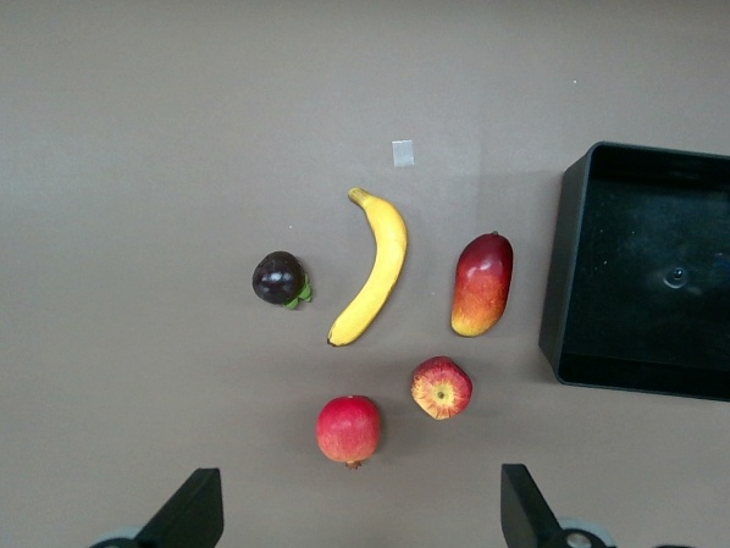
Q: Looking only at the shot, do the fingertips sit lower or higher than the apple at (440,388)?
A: Lower
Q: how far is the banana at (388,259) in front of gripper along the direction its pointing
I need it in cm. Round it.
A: 39 centimetres
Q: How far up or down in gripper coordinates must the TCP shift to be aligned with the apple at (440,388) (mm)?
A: Down: 72 millimetres
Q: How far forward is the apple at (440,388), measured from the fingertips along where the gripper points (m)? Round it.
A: 0.36 metres
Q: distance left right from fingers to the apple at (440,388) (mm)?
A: Right: 61 millimetres
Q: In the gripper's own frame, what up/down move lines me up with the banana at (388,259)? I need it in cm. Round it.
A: Up: 7 centimetres
